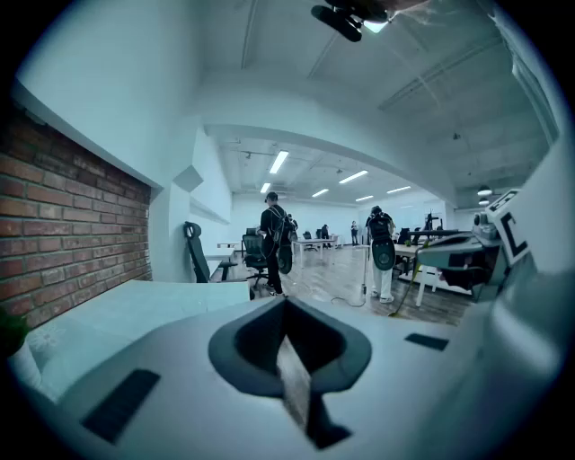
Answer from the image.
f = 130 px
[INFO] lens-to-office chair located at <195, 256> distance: 3.2ft.
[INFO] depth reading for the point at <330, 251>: 16.4ft.
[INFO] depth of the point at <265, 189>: 15.9ft.
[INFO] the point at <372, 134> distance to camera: 5.5ft.
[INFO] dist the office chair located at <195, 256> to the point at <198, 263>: 0.2ft.
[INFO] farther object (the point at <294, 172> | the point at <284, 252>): The point at <294, 172>.
